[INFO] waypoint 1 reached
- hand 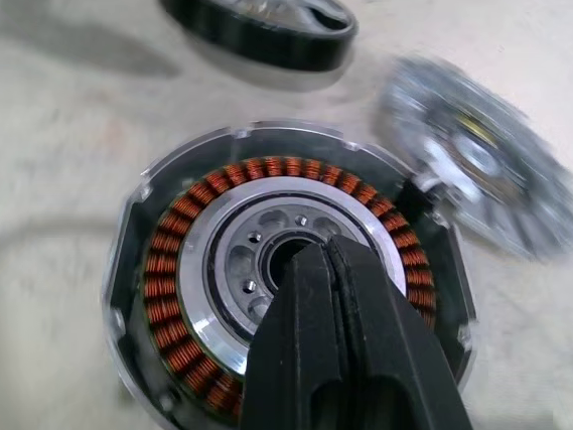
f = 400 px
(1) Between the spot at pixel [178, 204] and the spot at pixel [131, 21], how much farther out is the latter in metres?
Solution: 0.063 meters.
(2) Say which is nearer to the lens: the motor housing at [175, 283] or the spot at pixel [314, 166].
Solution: The motor housing at [175, 283].
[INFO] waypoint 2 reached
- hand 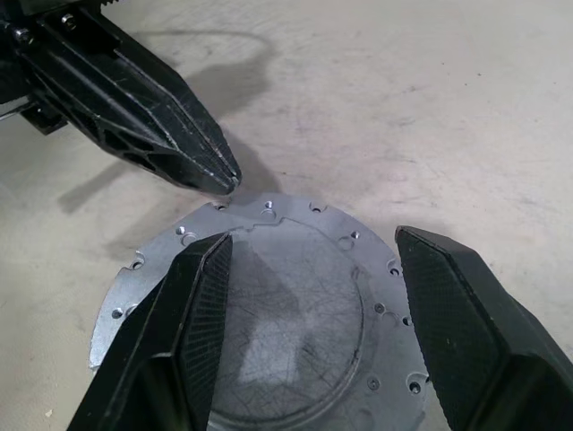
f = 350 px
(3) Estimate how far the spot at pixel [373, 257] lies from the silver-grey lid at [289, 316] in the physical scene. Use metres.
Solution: 0.033 meters.
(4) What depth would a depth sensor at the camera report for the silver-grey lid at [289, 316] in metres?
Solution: 0.099 meters.
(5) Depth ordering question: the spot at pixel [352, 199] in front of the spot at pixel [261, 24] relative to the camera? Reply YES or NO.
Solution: YES.
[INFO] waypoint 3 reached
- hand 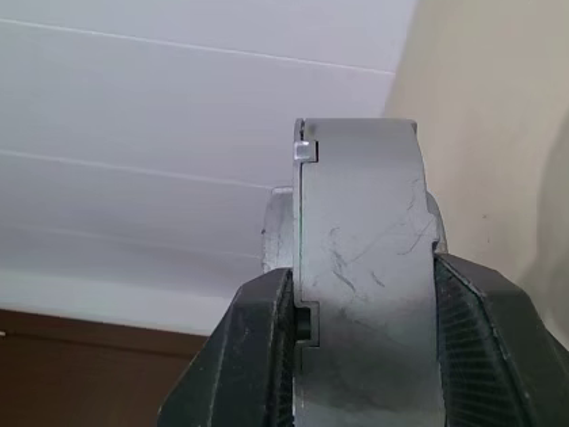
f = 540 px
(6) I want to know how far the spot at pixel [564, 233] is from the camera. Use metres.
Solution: 0.180 meters.
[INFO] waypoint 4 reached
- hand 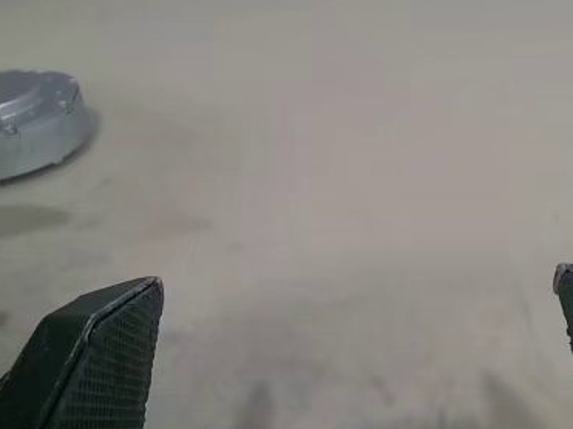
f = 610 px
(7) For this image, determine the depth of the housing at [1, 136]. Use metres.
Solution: 0.323 meters.
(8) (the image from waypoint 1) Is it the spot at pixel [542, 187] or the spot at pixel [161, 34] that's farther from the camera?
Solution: The spot at pixel [161, 34].
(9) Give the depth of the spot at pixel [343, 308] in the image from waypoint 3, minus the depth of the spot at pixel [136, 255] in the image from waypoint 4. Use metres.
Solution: -0.169 meters.
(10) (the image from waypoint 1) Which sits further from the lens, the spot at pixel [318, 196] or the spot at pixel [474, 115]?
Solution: The spot at pixel [474, 115].
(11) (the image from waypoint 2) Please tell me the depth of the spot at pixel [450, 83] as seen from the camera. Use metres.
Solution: 0.203 meters.
